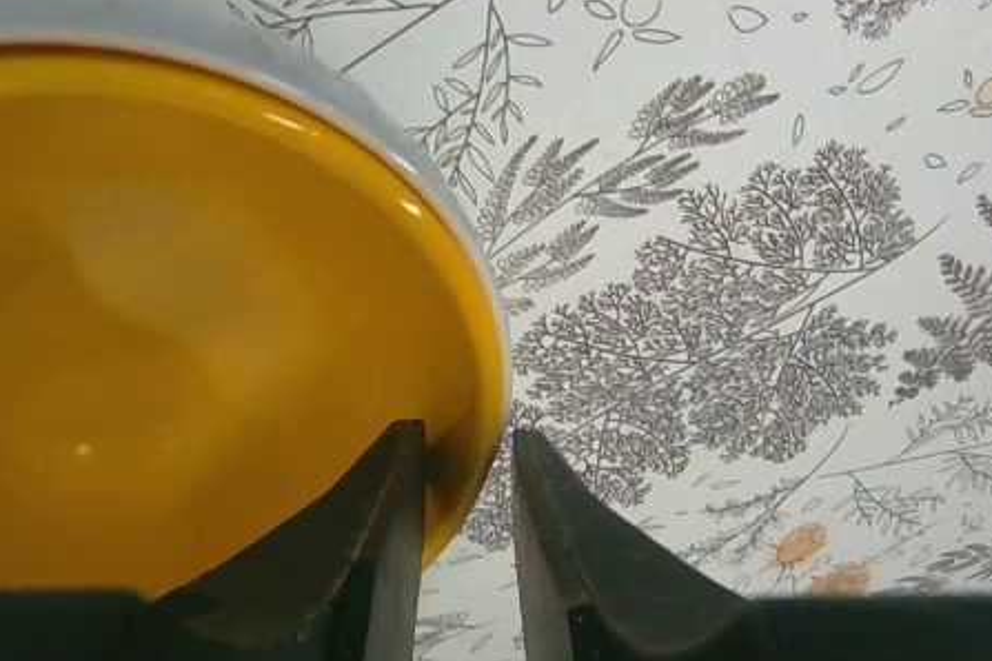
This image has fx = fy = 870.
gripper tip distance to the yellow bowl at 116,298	3in
